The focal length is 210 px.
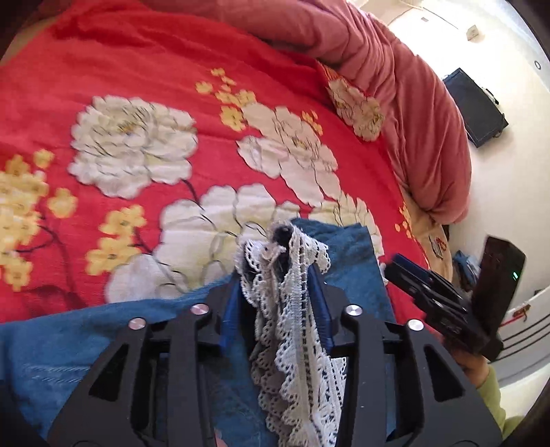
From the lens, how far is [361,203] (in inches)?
11.67

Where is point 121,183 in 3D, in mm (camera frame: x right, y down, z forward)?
(-101, -24, 112)

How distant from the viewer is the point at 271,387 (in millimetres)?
91

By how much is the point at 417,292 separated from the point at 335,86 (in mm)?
401

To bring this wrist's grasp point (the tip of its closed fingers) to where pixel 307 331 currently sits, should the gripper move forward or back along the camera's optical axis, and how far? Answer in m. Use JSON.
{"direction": "back", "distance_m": 0.032}

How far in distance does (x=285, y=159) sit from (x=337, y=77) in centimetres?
30.1

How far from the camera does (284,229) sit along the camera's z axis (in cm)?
12.6

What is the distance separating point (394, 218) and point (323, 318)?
0.352 metres

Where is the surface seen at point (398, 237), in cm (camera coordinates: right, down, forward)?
(22.5, 3.2, 33.5)

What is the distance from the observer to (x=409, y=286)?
160 millimetres

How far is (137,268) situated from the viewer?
9.8cm

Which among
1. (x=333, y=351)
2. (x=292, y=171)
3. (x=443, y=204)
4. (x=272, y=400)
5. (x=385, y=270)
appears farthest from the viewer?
(x=443, y=204)

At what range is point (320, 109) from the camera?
37.3 cm

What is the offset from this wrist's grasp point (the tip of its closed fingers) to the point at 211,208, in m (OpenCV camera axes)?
(-0.044, -0.043, 0.016)

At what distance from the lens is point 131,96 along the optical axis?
0.139 metres

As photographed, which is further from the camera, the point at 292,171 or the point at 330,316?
the point at 292,171

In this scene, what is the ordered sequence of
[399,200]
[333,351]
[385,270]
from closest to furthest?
[333,351], [385,270], [399,200]

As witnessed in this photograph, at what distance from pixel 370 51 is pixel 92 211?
22.05 inches

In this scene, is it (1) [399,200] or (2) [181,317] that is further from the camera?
(1) [399,200]

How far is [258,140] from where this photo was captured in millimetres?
214

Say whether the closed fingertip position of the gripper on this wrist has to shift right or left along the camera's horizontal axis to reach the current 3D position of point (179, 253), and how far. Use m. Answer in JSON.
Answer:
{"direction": "left", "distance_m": 0.057}

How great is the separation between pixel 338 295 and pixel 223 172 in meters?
0.129

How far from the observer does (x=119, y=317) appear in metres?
0.072

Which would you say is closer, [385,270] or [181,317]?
[181,317]

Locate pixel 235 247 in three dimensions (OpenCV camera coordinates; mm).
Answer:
(-27, 19, 144)

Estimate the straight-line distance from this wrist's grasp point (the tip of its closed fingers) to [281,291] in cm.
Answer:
2.7

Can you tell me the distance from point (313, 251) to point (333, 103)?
1.241 ft
